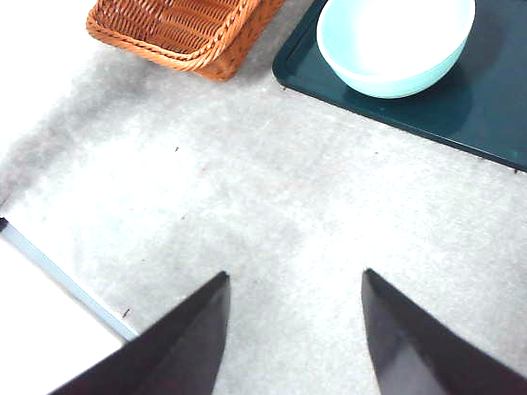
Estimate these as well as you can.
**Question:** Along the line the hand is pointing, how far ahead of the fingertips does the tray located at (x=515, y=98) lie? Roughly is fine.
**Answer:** 231 millimetres

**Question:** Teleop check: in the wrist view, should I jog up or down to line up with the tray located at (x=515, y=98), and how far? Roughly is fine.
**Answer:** up: 11 millimetres

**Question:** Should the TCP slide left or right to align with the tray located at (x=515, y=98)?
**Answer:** right

